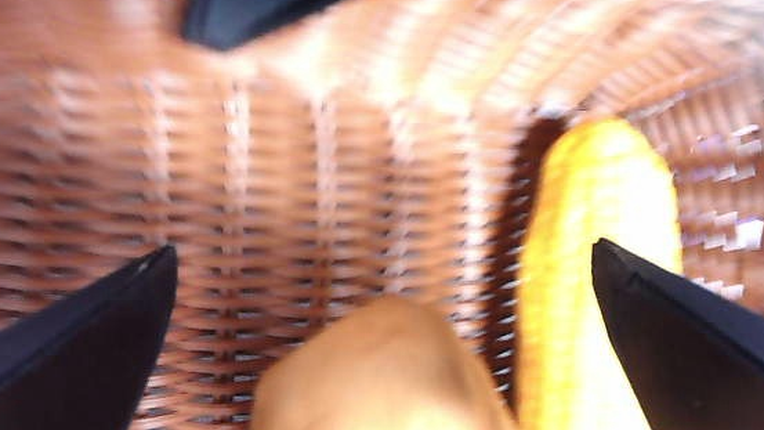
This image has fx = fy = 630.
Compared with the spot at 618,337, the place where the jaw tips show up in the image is higher.
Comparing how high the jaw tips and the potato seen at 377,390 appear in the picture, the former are higher.
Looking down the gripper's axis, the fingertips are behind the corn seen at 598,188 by 0.068 metres.
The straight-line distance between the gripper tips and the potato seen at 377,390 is 0.025 metres.
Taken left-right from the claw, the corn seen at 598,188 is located 0.068 metres to the right.
